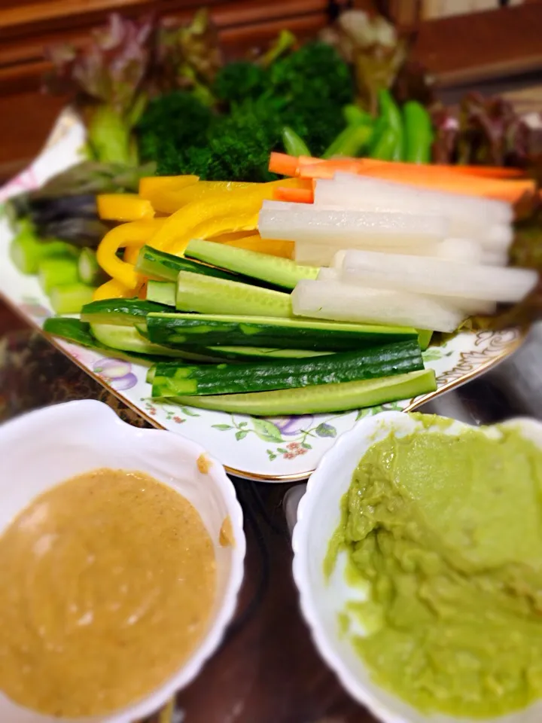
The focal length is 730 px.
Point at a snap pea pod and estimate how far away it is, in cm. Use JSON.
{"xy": [388, 130], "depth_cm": 37.1}
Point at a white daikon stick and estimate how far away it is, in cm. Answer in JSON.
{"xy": [437, 277], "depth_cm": 29.0}
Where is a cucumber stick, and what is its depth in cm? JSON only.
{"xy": [266, 334], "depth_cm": 28.9}
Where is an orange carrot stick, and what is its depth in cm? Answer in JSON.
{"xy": [456, 182], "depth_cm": 32.0}
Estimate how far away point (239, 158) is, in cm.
31.8
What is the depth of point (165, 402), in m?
0.293
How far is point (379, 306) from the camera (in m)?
0.293
